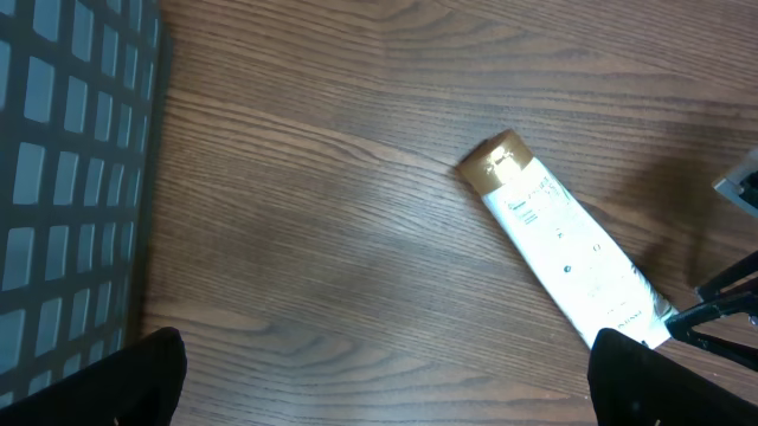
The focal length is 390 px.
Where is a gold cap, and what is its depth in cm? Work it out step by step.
Position in the image: (493, 165)
Endpoints: (469, 183), (522, 142)
Apparent size = sqrt((522 - 469)**2 + (183 - 142)**2) = 67 px
Real size ~ 5.1 cm
Depth = focal length * real size / apparent size = 390 * 5.1 / 67 = 29.7 cm
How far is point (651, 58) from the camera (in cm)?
32.1
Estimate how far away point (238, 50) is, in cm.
30.8
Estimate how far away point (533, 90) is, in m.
0.32
